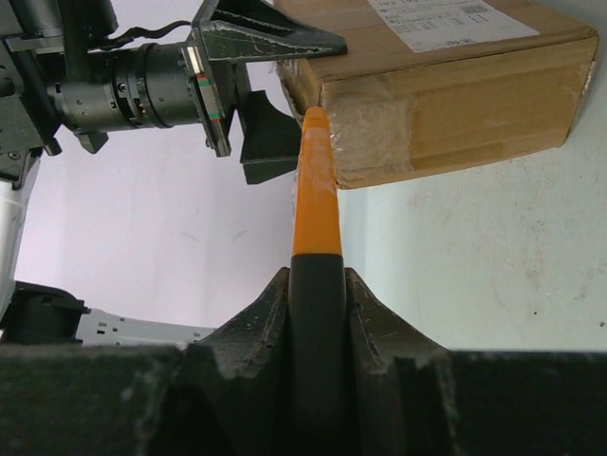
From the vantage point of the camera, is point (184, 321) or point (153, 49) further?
point (184, 321)

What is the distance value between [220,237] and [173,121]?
1.803 ft

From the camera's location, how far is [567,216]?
263 mm

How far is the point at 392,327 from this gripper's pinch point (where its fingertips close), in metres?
0.061

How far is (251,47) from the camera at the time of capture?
0.237 m

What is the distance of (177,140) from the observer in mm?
801

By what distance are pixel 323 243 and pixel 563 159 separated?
0.233 meters

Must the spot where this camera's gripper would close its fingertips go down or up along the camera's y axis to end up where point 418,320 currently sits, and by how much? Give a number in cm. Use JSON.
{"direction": "down", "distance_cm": 7.8}

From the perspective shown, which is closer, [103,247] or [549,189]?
[549,189]

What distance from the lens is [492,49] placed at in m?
0.214

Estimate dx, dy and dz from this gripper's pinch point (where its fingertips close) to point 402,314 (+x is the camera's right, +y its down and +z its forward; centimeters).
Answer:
(10.5, 7.9, 30.1)

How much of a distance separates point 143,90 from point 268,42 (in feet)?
0.337

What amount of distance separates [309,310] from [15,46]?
0.282m

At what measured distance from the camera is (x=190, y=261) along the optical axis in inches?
32.22

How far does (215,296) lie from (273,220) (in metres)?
0.195

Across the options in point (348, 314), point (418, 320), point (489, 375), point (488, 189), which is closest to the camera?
point (489, 375)

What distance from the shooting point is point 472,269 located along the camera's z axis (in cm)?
34.6

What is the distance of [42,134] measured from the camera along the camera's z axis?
293 millimetres

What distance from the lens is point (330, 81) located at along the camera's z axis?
0.216 metres

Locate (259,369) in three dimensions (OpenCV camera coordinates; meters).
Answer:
(-0.007, 0.024, 0.070)

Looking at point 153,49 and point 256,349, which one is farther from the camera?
point 153,49

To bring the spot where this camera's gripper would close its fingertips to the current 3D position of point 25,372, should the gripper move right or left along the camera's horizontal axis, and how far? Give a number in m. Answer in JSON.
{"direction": "left", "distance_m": 0.029}

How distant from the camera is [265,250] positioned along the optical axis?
0.864 meters

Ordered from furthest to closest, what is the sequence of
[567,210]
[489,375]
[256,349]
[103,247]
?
[103,247] > [567,210] > [256,349] > [489,375]

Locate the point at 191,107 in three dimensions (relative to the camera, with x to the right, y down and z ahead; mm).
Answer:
(-78, -84, 287)

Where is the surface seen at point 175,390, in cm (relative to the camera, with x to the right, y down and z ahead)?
(-1.3, 1.7, 4.2)

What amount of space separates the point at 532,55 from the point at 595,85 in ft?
0.232
